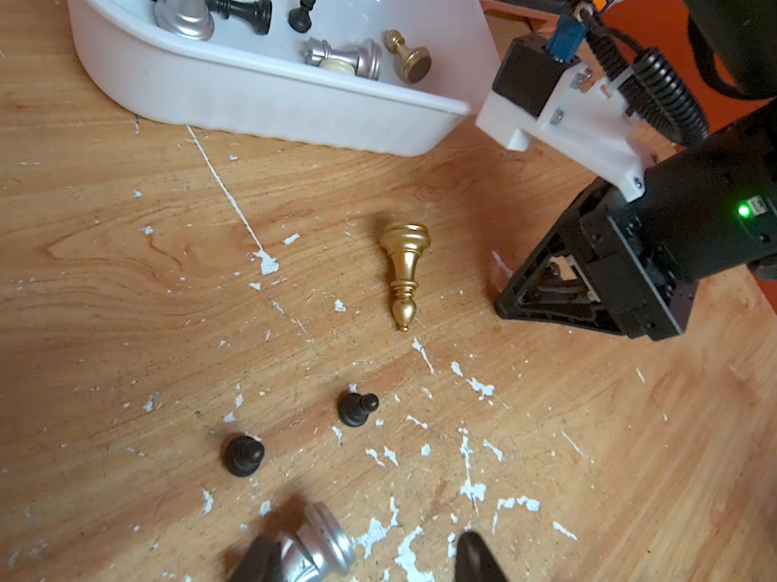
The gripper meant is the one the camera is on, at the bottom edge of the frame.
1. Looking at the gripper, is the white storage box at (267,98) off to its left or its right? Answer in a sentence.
With the gripper as reference, the white storage box at (267,98) sits to the left.
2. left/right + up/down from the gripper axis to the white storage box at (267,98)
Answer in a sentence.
To center the white storage box at (267,98) on the tool axis, the gripper moves 4.8 cm to the left and 6.1 cm up.
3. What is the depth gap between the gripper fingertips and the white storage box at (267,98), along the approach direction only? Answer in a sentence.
In the gripper's forward direction, the gap from the tips to the white storage box at (267,98) measures 18.2 cm.
